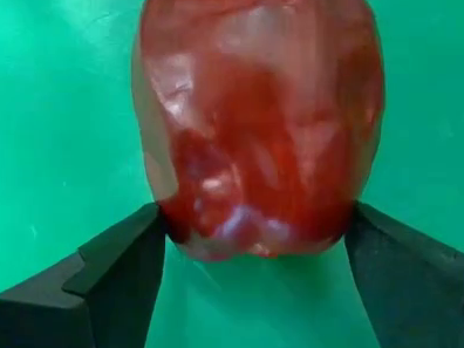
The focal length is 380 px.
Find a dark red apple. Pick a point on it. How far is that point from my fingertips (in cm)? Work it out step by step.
Where the fingertips would meet: at (259, 223), depth ≈ 11.0 cm
Dark red apple: at (259, 65), depth ≈ 8.2 cm
Forward = object depth − fingertip depth = 8.2 − 11.0 = -2.8 cm
Right of the fingertips ≈ -0.2 cm
Down from the fingertips ≈ -3.9 cm
Total distance = √(forward² + right² + down²) = √((-2.8)² + (-0.2)² + (-3.9)²) = 4.8 cm
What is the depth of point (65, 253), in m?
0.132
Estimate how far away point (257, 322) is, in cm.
12.1
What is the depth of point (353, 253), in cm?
9.7
